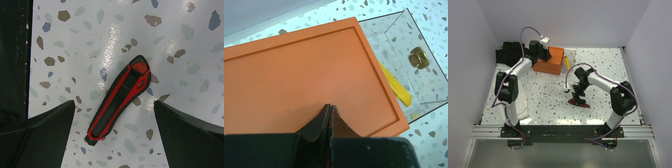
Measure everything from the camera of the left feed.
Query: Please report the distance between the lens and the red-and-black utility knife near 119,101.
Result: Approximately 7.3 inches.
